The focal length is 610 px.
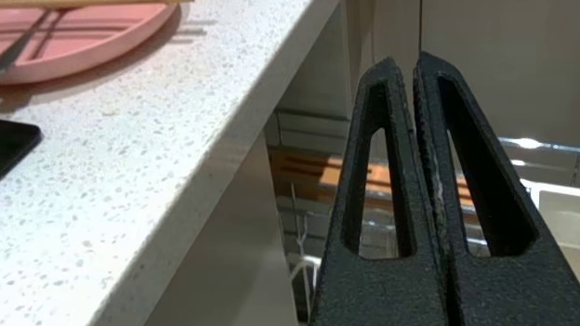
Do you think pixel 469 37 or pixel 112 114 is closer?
pixel 112 114

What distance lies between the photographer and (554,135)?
830 mm

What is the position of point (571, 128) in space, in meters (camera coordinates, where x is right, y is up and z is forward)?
(0.393, 0.047, 0.813)

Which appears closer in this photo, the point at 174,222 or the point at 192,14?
the point at 174,222

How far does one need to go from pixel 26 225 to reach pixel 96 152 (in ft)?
0.189

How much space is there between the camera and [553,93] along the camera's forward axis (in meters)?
0.786

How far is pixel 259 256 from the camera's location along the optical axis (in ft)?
1.716

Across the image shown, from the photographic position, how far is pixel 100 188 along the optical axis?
1.101 feet

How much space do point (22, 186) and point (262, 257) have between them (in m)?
0.236

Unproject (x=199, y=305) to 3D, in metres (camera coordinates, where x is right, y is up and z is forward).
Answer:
(-0.059, -0.093, 0.419)

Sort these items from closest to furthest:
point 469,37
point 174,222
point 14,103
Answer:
point 174,222 → point 14,103 → point 469,37

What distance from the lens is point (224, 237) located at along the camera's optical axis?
0.444 meters

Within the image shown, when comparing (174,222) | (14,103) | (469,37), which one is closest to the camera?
(174,222)

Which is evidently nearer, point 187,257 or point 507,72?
point 187,257

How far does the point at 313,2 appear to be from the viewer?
49.0cm

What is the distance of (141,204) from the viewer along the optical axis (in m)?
0.324

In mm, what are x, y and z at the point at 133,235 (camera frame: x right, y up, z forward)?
(-75, -34, 307)

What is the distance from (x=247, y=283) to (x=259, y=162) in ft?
0.328

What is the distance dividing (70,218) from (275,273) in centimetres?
28.3

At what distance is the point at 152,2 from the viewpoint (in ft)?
1.438

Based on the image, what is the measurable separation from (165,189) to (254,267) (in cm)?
20.3

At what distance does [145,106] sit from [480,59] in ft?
1.763

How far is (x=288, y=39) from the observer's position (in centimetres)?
44.9
